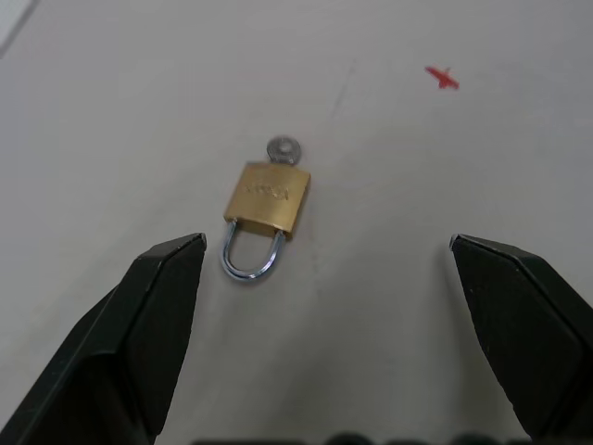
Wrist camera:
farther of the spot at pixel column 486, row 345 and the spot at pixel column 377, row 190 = The spot at pixel column 377, row 190.
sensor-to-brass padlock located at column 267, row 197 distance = 11.8 cm.
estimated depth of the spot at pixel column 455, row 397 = 9.1 cm.
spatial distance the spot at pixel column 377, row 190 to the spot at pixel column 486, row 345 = 5.7 cm.
